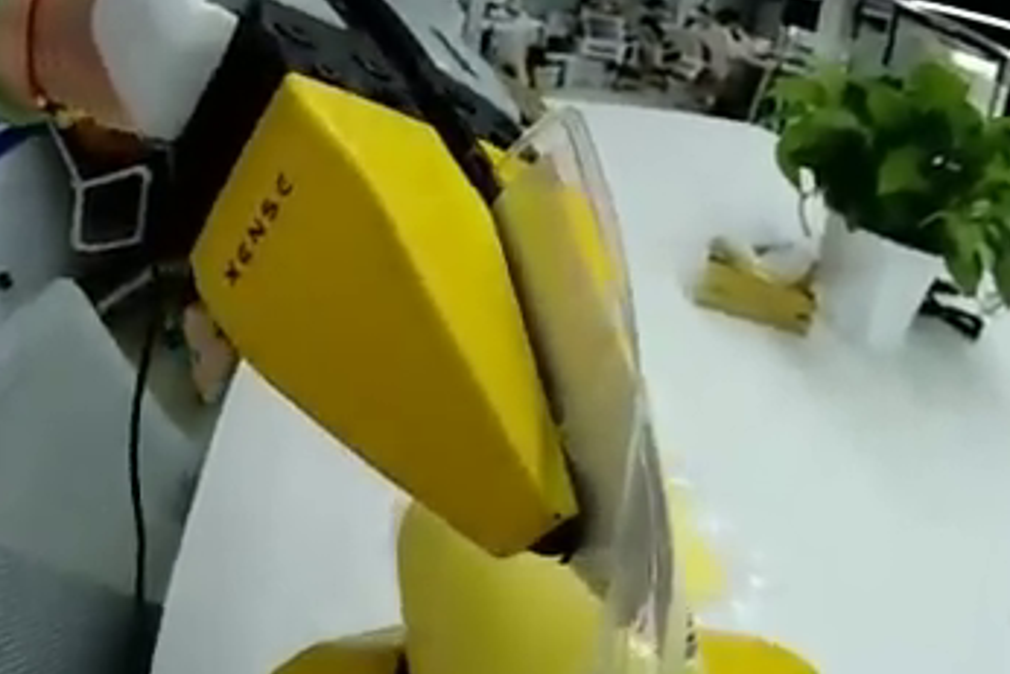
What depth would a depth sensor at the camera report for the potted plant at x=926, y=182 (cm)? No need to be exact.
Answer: 51
